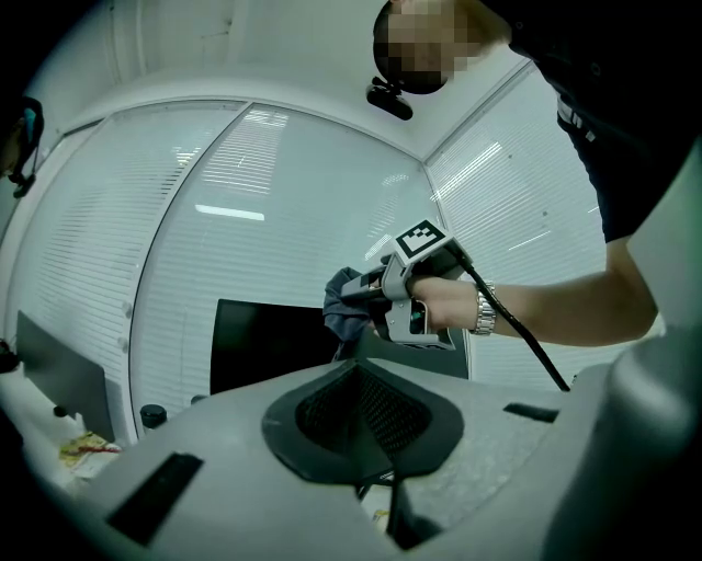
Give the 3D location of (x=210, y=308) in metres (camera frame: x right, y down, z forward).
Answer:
(-0.389, 0.084, 0.370)

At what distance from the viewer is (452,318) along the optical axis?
0.536 feet

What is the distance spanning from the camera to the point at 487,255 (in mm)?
704

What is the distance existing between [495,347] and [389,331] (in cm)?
79.5

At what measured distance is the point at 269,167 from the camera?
1.901 feet

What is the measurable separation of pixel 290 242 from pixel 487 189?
41.49 inches

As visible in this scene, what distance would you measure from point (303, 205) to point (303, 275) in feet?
0.932

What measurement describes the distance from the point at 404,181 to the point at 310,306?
0.963 meters

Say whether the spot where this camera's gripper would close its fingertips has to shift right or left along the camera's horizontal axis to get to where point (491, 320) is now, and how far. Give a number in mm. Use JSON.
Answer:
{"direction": "right", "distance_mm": 138}

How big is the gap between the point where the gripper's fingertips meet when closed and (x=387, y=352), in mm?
252

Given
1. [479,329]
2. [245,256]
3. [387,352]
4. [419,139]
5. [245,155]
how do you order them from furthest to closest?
[419,139], [245,155], [245,256], [387,352], [479,329]

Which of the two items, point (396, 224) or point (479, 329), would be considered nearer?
point (479, 329)

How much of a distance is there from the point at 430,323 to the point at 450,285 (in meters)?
0.049

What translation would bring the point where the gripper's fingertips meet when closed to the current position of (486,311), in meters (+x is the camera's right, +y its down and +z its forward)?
(0.133, -0.018, 0.033)

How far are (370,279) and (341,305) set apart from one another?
0.072 meters

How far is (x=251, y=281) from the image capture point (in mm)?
440

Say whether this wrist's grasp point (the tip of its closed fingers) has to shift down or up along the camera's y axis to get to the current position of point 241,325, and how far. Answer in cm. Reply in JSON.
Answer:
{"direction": "down", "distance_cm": 2.7}

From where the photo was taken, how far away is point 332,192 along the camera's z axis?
2.195 feet

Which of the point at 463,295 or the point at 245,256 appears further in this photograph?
the point at 245,256

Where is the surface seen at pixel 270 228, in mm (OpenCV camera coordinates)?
(-272, -167, 510)

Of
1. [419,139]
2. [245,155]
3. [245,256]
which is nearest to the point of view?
[245,256]

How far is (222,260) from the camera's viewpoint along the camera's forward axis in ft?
1.374

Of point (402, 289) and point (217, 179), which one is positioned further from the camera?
point (217, 179)

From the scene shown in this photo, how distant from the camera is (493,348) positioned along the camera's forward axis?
60.4 cm

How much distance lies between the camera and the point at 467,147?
79.8cm

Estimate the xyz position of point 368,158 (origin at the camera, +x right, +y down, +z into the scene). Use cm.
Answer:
(9.9, -73.1, 87.5)

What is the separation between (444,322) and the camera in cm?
16.8
